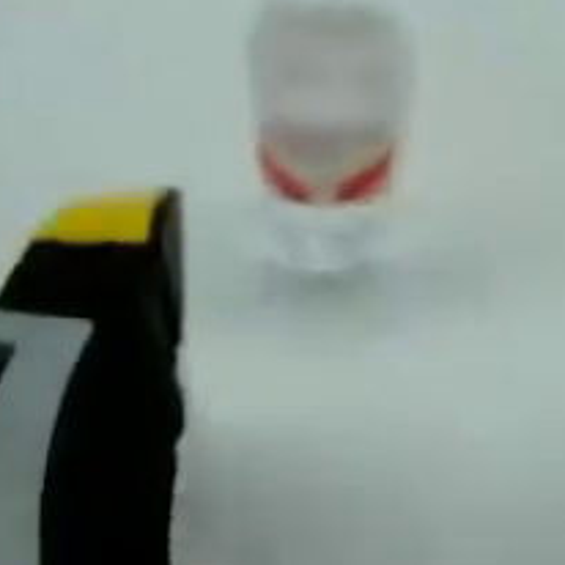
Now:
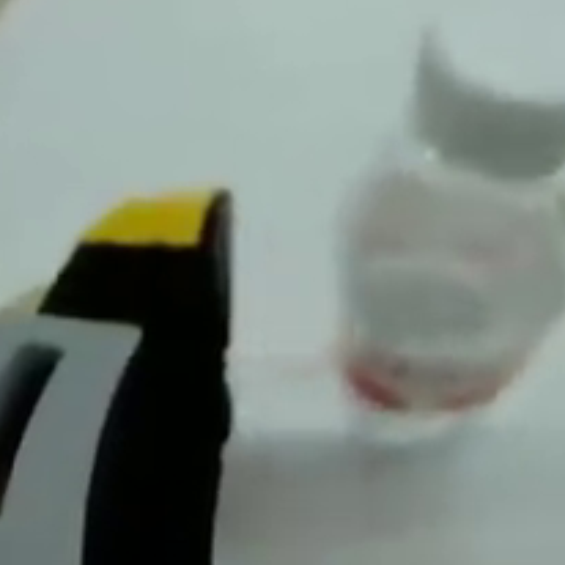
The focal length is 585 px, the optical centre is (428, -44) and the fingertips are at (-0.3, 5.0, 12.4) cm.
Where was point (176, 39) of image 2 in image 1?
[120, 31]
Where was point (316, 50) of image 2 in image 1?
[260, 32]
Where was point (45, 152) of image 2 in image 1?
[2, 155]
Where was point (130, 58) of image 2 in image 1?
[76, 55]
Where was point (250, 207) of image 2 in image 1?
[200, 196]
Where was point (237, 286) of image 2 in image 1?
[188, 281]
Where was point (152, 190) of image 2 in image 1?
[100, 190]
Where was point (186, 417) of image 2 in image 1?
[137, 410]
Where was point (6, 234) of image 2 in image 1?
out of view
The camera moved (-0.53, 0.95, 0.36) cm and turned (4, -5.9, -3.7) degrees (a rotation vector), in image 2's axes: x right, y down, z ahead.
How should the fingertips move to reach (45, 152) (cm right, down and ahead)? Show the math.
Match in image 1: (2, 155)
Lens distortion: too large to triangulate
Depth ≈ 23.8 cm
Right of the camera ≈ -19.4 cm
Down from the camera ≈ 9.9 cm
Offset = (right, down, depth) − fingertips = (-19.4, 9.9, 23.8) − (-0.3, 5.0, 12.4) = (-19.1, 4.9, 11.4) cm
Would closing now pinch that exact spot? no
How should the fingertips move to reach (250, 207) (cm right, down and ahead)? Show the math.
Match in image 1: (200, 196)
Lens distortion: too large to triangulate
Depth ≈ 24.3 cm
Right of the camera ≈ -8.2 cm
Down from the camera ≈ 11.5 cm
Offset = (right, down, depth) − fingertips = (-8.2, 11.5, 24.3) − (-0.3, 5.0, 12.4) = (-7.9, 6.5, 11.9) cm
Would closing now pinch that exact spot? no
